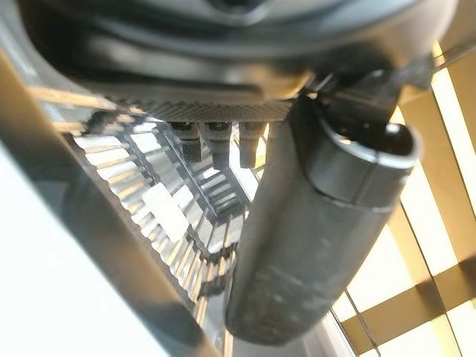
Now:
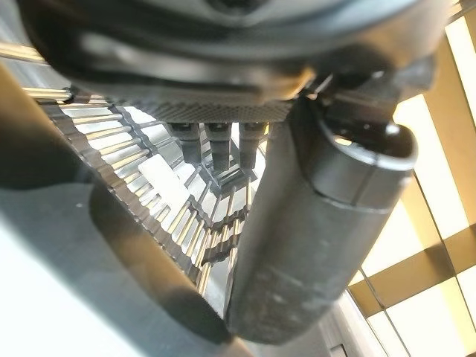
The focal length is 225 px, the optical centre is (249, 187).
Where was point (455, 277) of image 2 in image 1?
[445, 314]
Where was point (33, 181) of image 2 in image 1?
moved
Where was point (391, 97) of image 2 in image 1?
on the gripper
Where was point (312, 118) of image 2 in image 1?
on the gripper
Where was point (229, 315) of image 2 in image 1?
on the gripper
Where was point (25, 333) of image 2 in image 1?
out of view
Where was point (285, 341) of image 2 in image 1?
on the gripper
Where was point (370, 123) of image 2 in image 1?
on the gripper
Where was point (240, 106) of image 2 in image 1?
on the gripper
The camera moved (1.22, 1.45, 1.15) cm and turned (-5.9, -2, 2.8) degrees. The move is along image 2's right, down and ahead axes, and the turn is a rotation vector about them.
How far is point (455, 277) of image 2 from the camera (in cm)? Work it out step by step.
In image 1: (445, 314)
Lens distortion: small
With the camera's turn undone = (445, 314) rotated by (5.9, 2, -2.8) degrees = (454, 279)
Parallax in y = 279 - 277 = 2 px, too small to triangulate
Depth by eye ≈ 83.5 cm
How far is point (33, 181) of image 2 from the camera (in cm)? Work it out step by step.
In image 1: it moved, so can't triangulate
Depth by eye ≈ 6.0 cm
